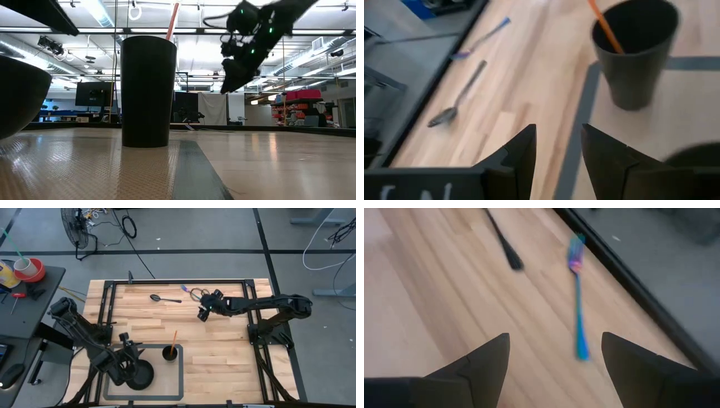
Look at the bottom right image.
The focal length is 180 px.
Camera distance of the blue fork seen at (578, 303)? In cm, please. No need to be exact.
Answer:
Approximately 27 centimetres.
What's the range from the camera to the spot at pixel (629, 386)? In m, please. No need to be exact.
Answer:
Approximately 0.08 metres.
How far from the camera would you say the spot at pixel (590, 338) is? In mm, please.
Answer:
Approximately 255 millimetres.
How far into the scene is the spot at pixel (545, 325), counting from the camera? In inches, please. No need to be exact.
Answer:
Approximately 10 inches.
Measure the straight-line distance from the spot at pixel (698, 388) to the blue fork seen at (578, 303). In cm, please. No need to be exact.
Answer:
Approximately 22 centimetres.
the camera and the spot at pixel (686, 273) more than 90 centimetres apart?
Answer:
Yes.
